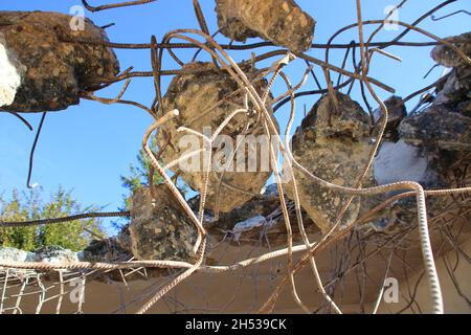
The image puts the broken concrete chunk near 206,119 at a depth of 1.75 m.
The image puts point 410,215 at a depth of 1.95 m.
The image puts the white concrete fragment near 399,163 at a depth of 2.16 m.
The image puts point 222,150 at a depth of 1.74 m.
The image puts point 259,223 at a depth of 2.31 m.
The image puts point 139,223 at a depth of 1.72 m.
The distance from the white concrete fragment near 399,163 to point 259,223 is 0.40 m.
